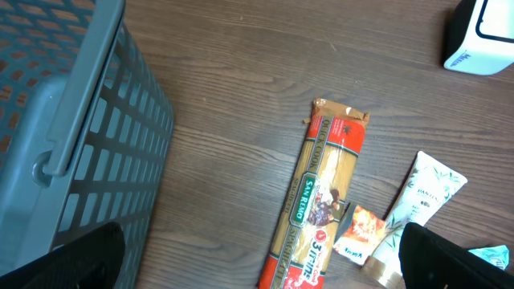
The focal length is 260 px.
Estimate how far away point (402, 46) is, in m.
0.456
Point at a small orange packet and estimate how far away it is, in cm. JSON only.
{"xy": [361, 231], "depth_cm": 37.1}
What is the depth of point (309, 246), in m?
0.364
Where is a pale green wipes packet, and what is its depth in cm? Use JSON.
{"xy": [495, 254], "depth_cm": 38.0}
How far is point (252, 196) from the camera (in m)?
0.411
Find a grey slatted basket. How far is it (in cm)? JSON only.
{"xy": [86, 111], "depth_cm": 16.0}
